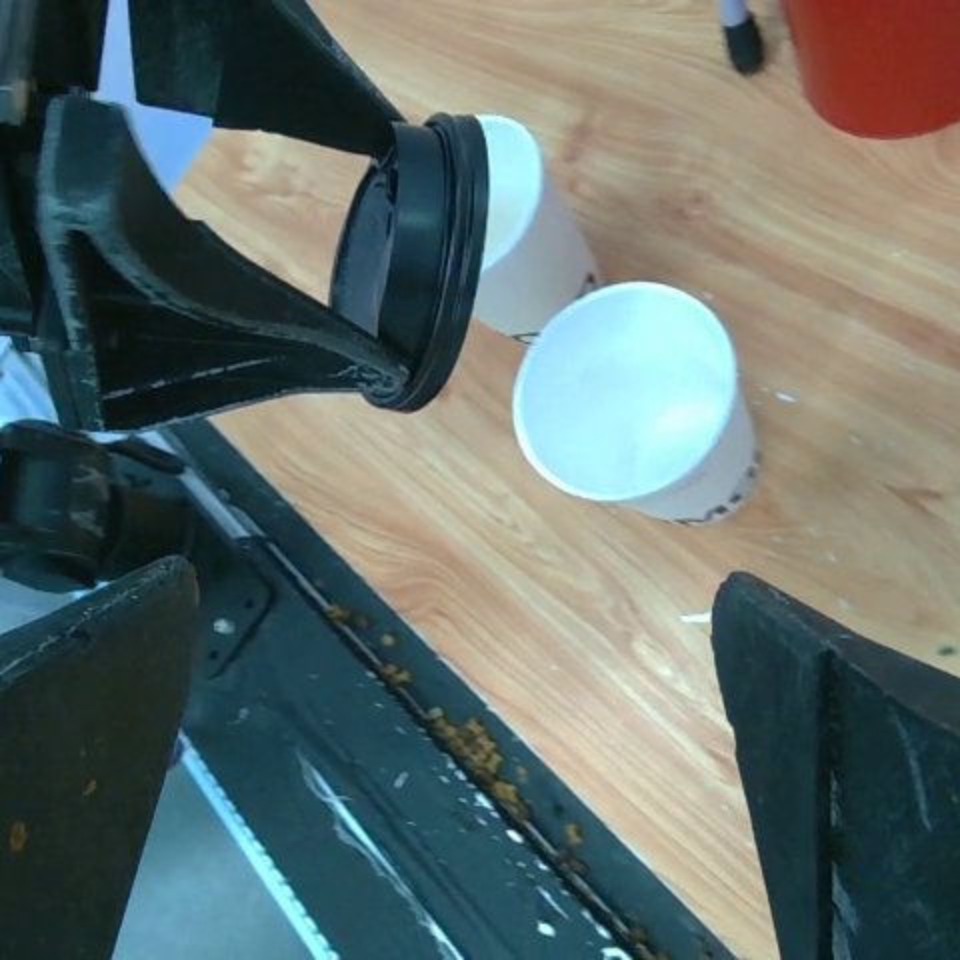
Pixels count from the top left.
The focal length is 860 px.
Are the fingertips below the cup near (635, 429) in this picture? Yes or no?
yes
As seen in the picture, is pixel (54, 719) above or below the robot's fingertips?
below
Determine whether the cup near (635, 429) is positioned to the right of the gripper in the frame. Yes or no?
yes
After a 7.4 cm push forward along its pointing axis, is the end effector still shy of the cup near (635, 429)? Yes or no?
yes
